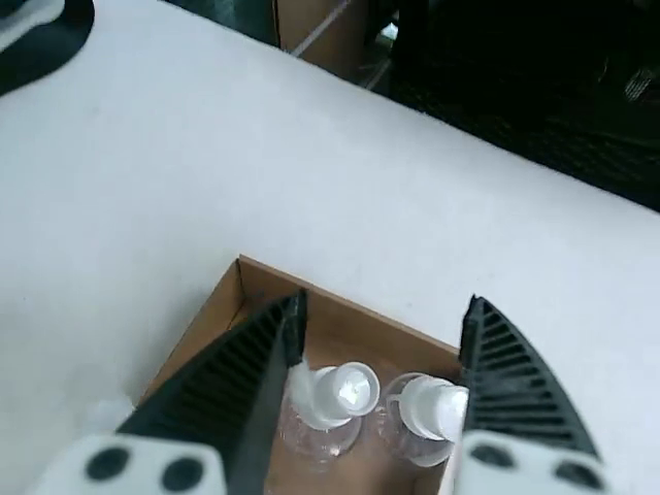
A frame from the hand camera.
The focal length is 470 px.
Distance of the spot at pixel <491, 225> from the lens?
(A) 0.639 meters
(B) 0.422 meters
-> (B)
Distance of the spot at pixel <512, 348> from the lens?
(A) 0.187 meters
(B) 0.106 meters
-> (B)
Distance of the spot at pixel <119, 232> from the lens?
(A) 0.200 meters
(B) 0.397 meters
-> (B)
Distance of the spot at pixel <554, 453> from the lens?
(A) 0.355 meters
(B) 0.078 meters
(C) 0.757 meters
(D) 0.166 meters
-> (B)
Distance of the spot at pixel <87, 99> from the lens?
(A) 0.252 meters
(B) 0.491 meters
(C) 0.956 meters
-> (B)
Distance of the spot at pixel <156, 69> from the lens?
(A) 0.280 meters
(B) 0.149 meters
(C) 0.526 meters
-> (C)
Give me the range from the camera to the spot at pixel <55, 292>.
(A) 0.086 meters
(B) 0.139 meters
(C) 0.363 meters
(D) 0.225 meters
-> (C)
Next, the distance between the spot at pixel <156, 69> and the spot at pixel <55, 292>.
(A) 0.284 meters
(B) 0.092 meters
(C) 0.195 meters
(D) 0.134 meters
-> (A)
